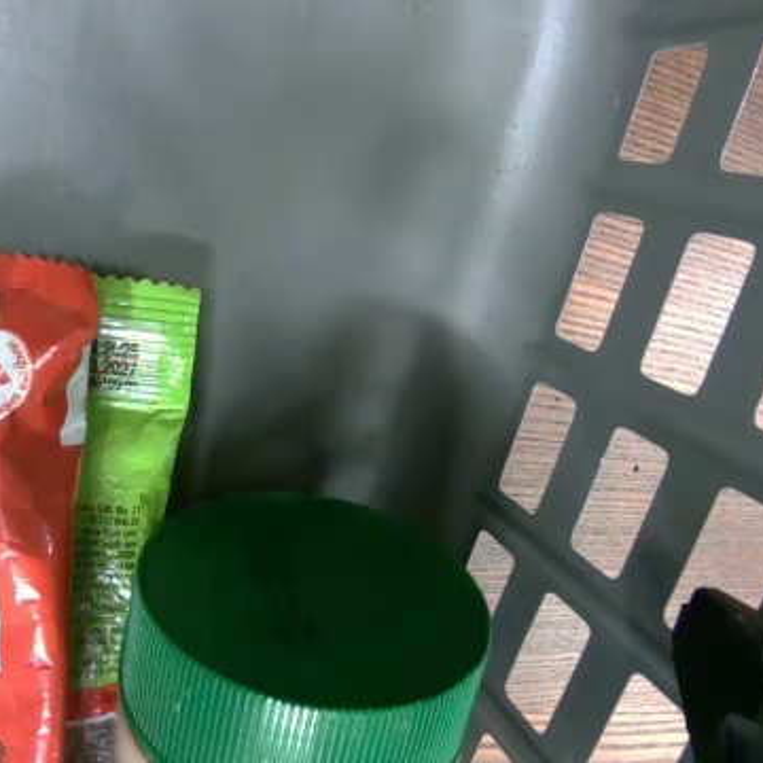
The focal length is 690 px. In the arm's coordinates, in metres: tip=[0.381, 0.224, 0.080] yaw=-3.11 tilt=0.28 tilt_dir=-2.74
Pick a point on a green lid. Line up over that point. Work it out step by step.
Green lid: pixel (308, 639)
Where the gripper would land: (260, 444)
Gap right in the image ≈ 0.001 m
Gap up in the image ≈ -0.014 m
Image right, in the arm's axes = (cos(yaw), sin(yaw)) = (cos(-3.11), sin(-3.11)) = (-1.000, -0.032)
Image up, in the arm's axes = (-sin(yaw), cos(yaw)) = (0.032, -1.000)
Move = gap right · image right + gap up · image up = 0.001 · (-1.000, -0.032) + (-0.014) · (0.032, -1.000) = (-0.001, 0.014) m
Target = tip + move = (0.381, 0.224) + (-0.001, 0.014) = (0.380, 0.238) m
Length of the move = √((-0.001)² + 0.014²) = 0.014 m
Lined up to begin with (within 0.02 m)? 0.014 < 0.02, so yes
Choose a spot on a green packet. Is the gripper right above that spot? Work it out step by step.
Green packet: pixel (149, 310)
Where the gripper would land: (260, 444)
Gap right in the image ≈ -0.021 m
Gap up in the image ≈ 0.033 m
Image right, in the arm's axes = (cos(yaw), sin(yaw)) = (cos(-3.11), sin(-3.11)) = (-1.000, -0.032)
Image up, in the arm's axes = (-sin(yaw), cos(yaw)) = (0.032, -1.000)
Move = gap right · image right + gap up · image up = -0.021 · (-1.000, -0.032) + 0.033 · (0.032, -1.000) = (0.022, -0.032) m
Target = tip + move = (0.381, 0.224) + (0.022, -0.032) = (0.403, 0.192) m
Length of the move = √(0.022² + (-0.032)²) = 0.039 m
Lined up (within 0.02 m)? 0.039 ≥ 0.02, so no
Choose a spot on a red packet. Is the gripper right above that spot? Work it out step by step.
Red packet: pixel (3, 437)
Where the gripper would land: (260, 444)
Gap right in the image ≈ -0.046 m
Gap up in the image ≈ 0.016 m
Image right, in the arm's axes = (cos(yaw), sin(yaw)) = (cos(-3.11), sin(-3.11)) = (-1.000, -0.032)
Image up, in the arm's axes = (-sin(yaw), cos(yaw)) = (0.032, -1.000)
Move = gap right · image right + gap up · image up = -0.046 · (-1.000, -0.032) + 0.016 · (0.032, -1.000) = (0.047, -0.015) m
Target = tip + move = (0.381, 0.224) + (0.047, -0.015) = (0.428, 0.209) m
Length of the move = √(0.047² + (-0.015)²) = 0.049 m
Lined up (within 0.02 m)? 0.049 ≥ 0.02, so no
